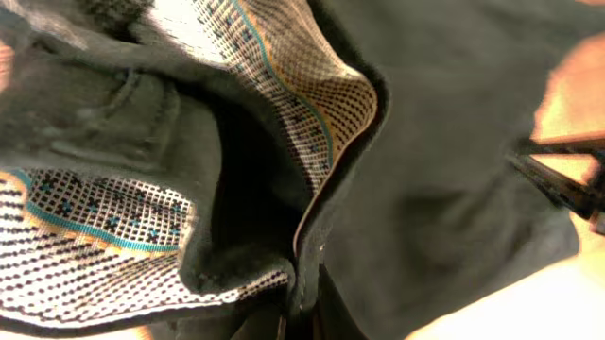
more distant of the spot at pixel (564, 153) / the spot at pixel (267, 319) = The spot at pixel (564, 153).
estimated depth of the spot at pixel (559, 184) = 25.8 cm.
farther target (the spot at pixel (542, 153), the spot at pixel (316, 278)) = The spot at pixel (542, 153).
